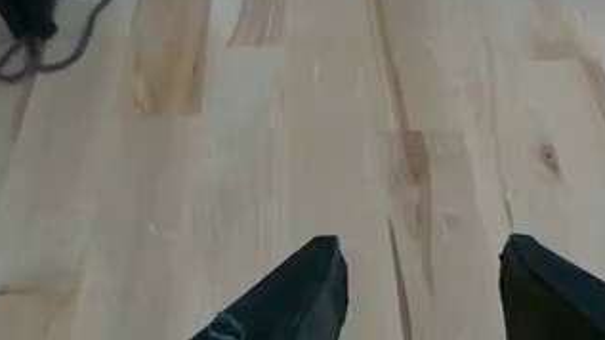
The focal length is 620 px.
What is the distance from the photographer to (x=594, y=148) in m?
0.298

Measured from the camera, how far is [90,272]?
27.0cm

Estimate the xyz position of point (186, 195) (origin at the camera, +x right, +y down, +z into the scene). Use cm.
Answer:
(-5.2, 1.2, 29.1)

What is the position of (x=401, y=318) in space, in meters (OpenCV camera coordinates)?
(0.041, 0.060, 0.252)

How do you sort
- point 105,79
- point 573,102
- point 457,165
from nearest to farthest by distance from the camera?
point 457,165, point 573,102, point 105,79

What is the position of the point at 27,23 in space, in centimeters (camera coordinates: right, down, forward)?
(-14.4, -7.8, 34.5)

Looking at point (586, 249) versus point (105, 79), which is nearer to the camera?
point (586, 249)

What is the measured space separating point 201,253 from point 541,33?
22.7 cm

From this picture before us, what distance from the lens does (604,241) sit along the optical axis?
0.267 metres

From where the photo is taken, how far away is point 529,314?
88 millimetres

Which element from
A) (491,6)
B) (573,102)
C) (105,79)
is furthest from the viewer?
(491,6)

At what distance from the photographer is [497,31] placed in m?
0.349

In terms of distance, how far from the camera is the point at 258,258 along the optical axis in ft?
0.889

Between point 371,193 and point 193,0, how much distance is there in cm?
16.8

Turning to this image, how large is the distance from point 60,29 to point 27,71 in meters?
0.033

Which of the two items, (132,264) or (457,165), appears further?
(457,165)

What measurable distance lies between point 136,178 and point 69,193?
0.030 meters

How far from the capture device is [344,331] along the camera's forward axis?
250 millimetres

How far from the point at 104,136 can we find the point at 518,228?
20.2cm

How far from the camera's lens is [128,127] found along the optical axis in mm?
316

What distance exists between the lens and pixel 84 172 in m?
0.301

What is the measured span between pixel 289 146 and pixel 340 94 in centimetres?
4.3
